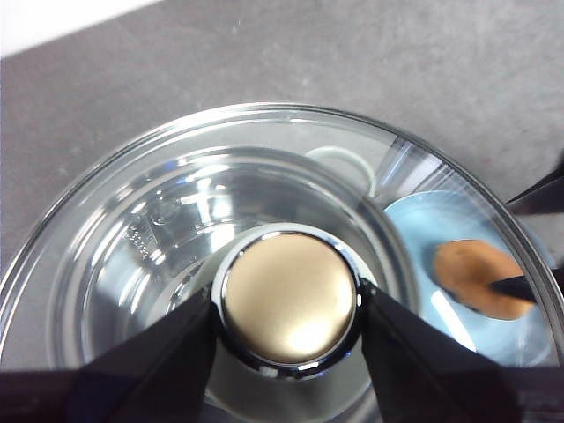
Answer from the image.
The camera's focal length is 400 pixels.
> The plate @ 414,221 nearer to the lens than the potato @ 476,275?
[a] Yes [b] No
[b]
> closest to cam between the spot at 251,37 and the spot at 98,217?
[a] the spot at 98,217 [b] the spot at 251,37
[a]
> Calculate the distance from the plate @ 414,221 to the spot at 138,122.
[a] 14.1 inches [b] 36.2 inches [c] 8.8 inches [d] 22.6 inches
[a]
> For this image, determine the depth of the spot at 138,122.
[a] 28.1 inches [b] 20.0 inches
[b]
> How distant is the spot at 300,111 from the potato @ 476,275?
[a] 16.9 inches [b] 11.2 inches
[b]
